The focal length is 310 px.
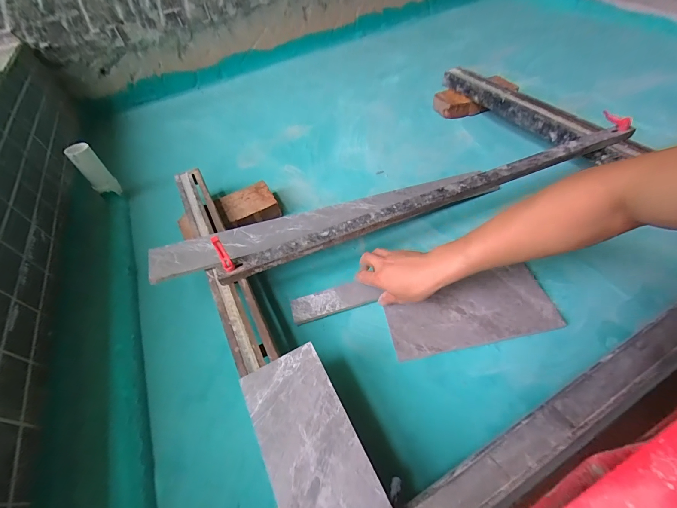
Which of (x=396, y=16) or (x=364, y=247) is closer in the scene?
(x=364, y=247)

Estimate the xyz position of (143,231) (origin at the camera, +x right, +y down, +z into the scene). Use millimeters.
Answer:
(-463, -55, 726)

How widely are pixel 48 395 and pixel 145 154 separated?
2.382ft

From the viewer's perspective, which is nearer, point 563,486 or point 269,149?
point 563,486

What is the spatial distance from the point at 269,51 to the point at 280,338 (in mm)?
1138

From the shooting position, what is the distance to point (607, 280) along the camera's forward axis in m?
0.559

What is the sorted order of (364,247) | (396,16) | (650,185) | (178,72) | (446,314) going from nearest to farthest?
(650,185) < (446,314) < (364,247) < (178,72) < (396,16)

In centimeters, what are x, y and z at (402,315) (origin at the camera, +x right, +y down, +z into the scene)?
(11.4, 10.8, 54.2)

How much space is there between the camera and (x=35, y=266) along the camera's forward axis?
578 millimetres

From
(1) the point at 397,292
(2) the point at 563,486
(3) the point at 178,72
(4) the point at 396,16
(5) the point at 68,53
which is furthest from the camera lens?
(4) the point at 396,16

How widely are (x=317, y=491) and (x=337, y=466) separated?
0.102ft

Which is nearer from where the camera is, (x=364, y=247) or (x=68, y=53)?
(x=364, y=247)

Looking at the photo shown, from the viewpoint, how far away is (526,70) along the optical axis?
1114mm

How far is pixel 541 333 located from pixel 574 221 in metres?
0.234

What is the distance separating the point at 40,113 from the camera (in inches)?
32.19

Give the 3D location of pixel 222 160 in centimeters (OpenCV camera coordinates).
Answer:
(-33.4, -27.1, 88.2)

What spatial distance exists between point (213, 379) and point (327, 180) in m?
0.536

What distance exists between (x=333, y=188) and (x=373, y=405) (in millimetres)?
510

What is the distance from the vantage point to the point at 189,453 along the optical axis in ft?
1.461

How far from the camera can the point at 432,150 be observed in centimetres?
82.2

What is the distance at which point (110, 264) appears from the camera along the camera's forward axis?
663mm

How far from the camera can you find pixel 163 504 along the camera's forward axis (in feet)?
1.350

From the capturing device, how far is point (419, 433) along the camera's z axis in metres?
0.448
